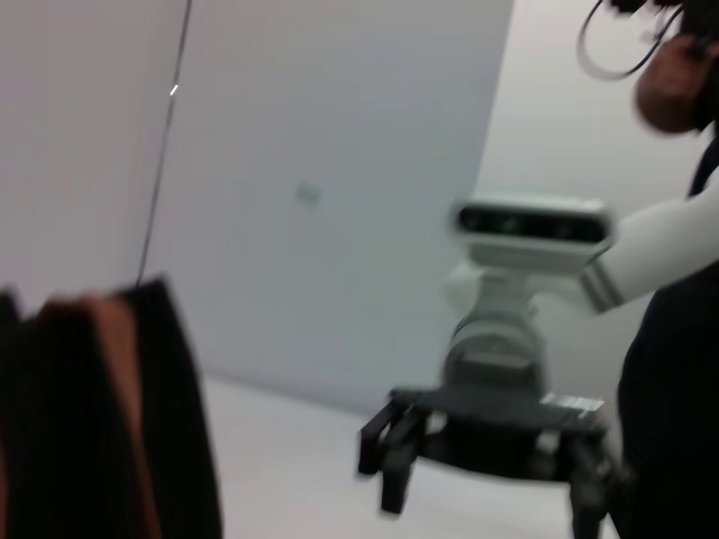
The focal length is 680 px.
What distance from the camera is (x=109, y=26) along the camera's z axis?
82.1 centimetres

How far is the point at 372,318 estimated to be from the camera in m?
1.04

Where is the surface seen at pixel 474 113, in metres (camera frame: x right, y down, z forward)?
(0.179, -0.231, 1.000)

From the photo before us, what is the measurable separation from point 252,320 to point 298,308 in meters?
0.07

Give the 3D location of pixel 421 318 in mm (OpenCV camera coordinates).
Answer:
(106, 70, 1035)

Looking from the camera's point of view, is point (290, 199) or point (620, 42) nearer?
point (290, 199)

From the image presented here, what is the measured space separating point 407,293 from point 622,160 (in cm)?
112.8

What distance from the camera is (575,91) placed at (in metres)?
1.88

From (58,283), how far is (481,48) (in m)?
0.65

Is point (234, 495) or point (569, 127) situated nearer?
point (234, 495)

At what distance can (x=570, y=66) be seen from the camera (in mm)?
1870

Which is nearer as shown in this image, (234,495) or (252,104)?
(234,495)

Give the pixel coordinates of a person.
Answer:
(675,292)

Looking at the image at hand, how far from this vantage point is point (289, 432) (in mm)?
889

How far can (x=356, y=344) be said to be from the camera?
1042mm

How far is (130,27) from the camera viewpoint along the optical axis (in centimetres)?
86.5

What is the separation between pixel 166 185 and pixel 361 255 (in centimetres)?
31.2

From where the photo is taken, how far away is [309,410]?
39.55 inches
